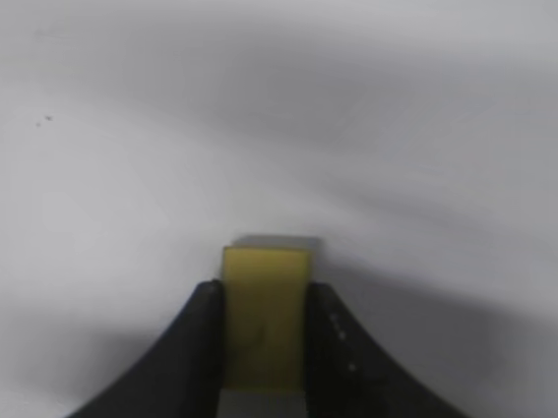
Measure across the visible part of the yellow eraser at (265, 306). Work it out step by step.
True span ≈ 3.3 cm
Edge pixels: (265, 248), (265, 391)
Apparent span = 391 − 248 = 143 px
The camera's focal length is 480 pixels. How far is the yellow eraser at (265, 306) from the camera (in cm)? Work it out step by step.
Depth = focal length × true span ÷ apparent span = 480 × 3.3 ÷ 143 = 11.1 cm
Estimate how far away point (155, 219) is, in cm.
13.0
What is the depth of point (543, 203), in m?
0.126
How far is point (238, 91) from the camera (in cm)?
13.1
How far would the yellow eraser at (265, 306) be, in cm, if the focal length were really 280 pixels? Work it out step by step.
Depth = focal length × true span ÷ apparent span = 280 × 3.3 ÷ 143 = 6.5 cm
